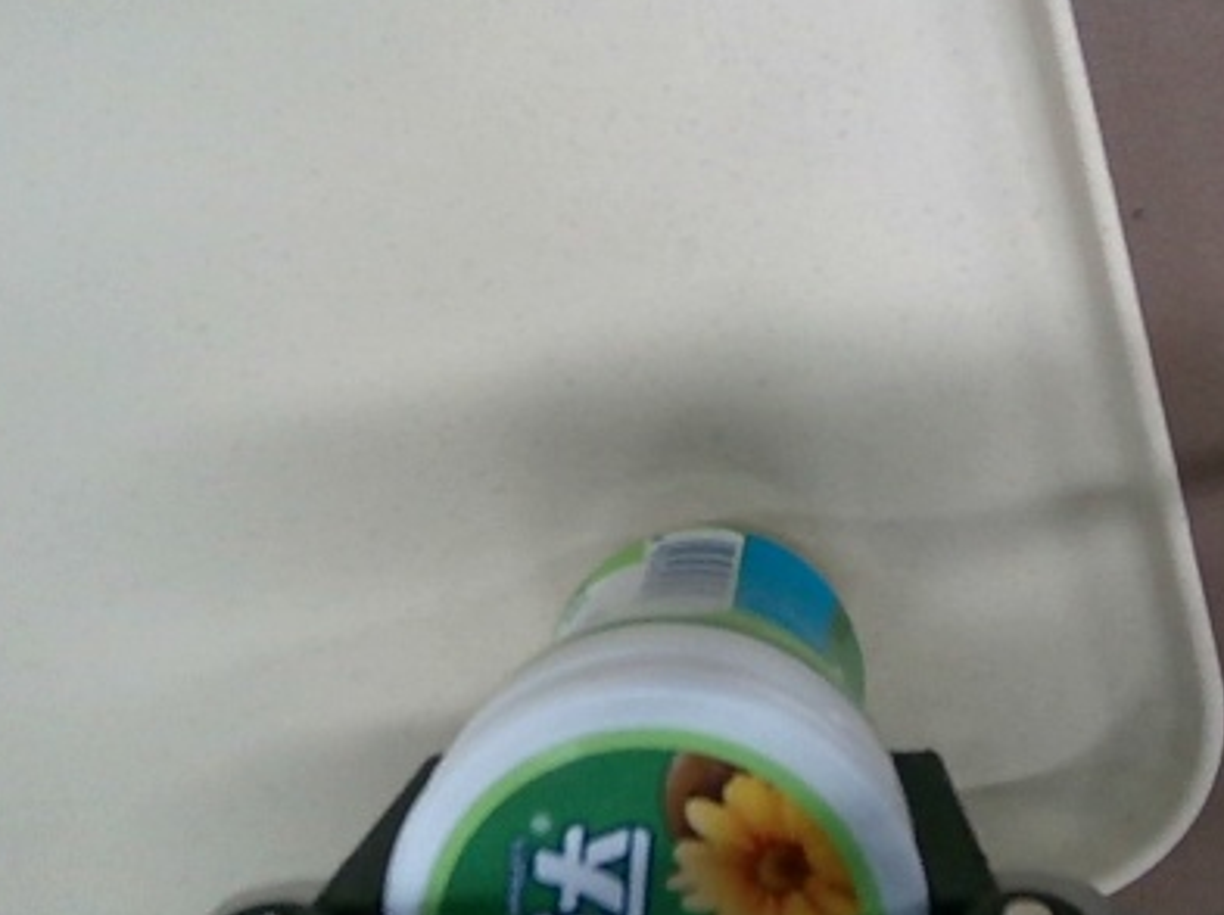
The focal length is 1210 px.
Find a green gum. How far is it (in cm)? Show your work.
Position in the image: (655, 897)
Endpoints: (403, 830), (910, 830)
Size in the image = 910 - 403 = 507 px
Real size ≈ 5.0 cm
Distance from the camera = focal length · real size / size in the image = 1210 · 5.0 / 507 = 11.9 cm
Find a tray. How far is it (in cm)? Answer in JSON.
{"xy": [319, 104], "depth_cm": 19.7}
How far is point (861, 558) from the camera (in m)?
0.201
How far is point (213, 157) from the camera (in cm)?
20.1
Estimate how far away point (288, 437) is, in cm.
20.8
